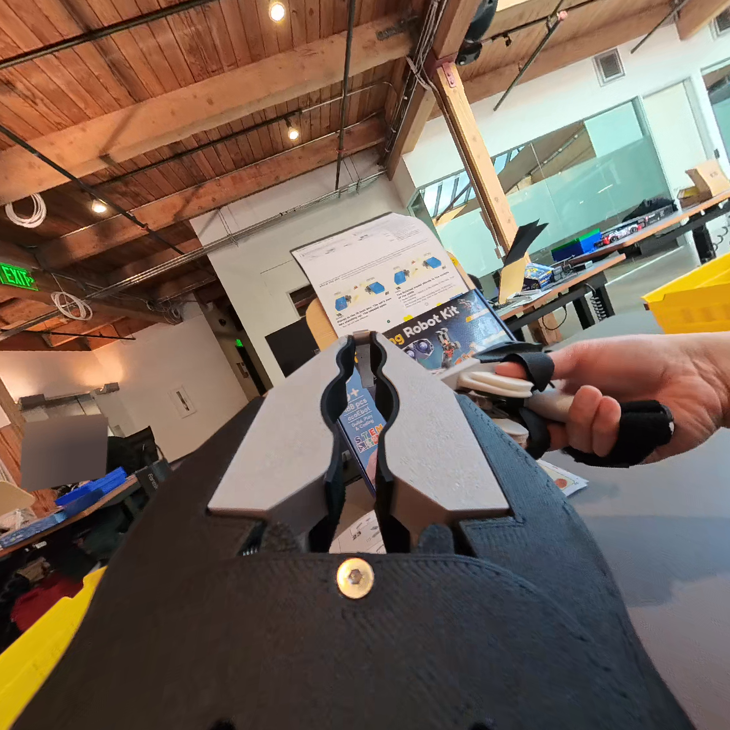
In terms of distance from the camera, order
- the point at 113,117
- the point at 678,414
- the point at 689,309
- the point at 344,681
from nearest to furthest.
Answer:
1. the point at 344,681
2. the point at 678,414
3. the point at 689,309
4. the point at 113,117

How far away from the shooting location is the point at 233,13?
225.7 centimetres

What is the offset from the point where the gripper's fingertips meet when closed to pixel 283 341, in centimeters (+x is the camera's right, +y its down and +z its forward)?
(-48.4, -12.5, 167.7)

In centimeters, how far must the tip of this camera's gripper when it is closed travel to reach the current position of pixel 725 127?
822.1

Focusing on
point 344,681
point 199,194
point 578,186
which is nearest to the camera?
point 344,681

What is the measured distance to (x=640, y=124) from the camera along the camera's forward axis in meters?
4.633

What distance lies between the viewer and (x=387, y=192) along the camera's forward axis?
4.775m

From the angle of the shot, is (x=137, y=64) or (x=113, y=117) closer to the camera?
(x=137, y=64)

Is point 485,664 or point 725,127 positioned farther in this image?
point 725,127

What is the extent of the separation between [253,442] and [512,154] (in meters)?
5.797

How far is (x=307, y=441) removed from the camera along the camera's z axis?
0.263 feet

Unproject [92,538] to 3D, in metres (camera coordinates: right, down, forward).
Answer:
(-1.683, 1.074, 1.895)

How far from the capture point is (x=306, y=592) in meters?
0.049

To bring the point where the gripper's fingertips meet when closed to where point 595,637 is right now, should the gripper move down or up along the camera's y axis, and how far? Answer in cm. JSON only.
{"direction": "down", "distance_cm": 5.6}

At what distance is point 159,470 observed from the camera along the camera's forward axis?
589 millimetres

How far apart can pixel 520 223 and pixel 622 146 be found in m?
2.111

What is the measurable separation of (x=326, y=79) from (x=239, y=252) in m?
2.473

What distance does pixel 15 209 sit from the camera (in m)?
2.707

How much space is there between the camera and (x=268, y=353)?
182.41 inches

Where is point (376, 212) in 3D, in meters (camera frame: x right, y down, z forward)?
(0.186, -2.370, 4.755)

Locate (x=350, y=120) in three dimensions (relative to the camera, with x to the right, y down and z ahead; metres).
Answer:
(-0.187, -3.133, 3.922)

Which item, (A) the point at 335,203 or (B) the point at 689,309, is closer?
(B) the point at 689,309

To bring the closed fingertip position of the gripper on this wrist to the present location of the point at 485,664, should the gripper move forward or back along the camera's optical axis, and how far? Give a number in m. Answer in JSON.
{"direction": "back", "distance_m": 0.111}

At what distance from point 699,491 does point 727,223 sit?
5520 millimetres

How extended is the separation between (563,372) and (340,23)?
12.814ft

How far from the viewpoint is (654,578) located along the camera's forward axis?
21.3cm

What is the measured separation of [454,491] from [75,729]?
65 millimetres
